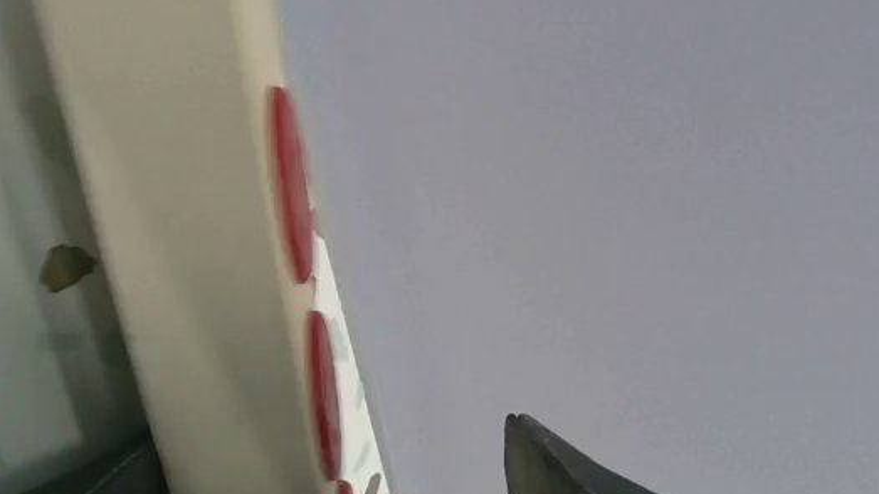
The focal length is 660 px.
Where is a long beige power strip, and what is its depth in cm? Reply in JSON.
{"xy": [157, 5], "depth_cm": 9.1}
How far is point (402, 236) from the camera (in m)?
0.235
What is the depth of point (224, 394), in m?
0.115
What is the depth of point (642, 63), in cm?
18.7
